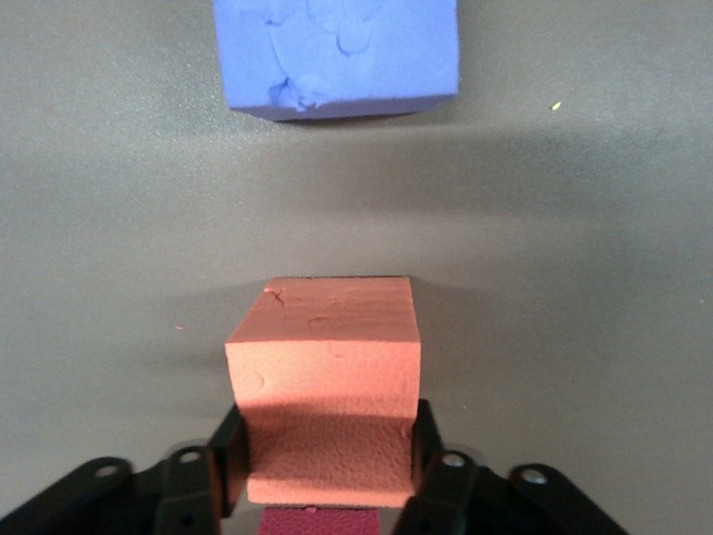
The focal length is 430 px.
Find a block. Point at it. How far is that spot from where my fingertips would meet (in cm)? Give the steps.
Where the fingertips would meet: pixel (332, 435), depth ≈ 16.4 cm
Block: pixel (298, 58), depth ≈ 11.2 cm
Forward = object depth − fingertip depth = 11.2 − 16.4 = -5.2 cm
Right of the fingertips ≈ -0.6 cm
Down from the fingertips ≈ -11.8 cm
Total distance = √(forward² + right² + down²) = √((-5.2)² + (-0.6)² + (-11.8)²) = 12.9 cm
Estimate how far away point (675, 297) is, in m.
0.191
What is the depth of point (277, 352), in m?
0.133
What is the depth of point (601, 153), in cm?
17.4
